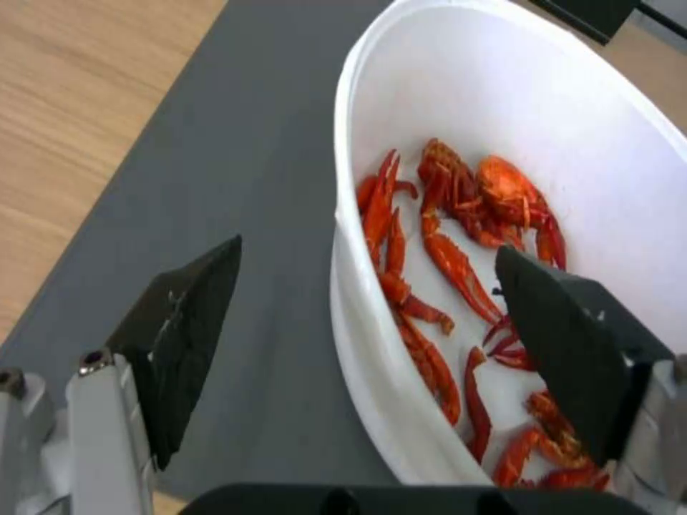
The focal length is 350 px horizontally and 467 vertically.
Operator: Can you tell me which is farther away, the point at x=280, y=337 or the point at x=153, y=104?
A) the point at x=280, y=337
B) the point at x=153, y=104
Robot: B)
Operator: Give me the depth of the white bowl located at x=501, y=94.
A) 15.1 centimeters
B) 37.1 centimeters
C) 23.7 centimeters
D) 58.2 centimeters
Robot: C)
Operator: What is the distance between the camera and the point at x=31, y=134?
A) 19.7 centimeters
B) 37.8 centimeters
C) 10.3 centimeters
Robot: A)
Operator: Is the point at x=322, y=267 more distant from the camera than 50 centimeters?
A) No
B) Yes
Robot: A)
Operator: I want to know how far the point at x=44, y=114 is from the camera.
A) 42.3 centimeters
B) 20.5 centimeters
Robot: B)
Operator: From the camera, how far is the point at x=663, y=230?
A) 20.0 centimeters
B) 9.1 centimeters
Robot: A)
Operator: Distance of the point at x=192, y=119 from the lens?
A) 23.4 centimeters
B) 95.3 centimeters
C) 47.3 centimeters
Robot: A)
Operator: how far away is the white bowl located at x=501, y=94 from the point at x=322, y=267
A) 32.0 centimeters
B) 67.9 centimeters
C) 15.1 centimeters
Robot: C)
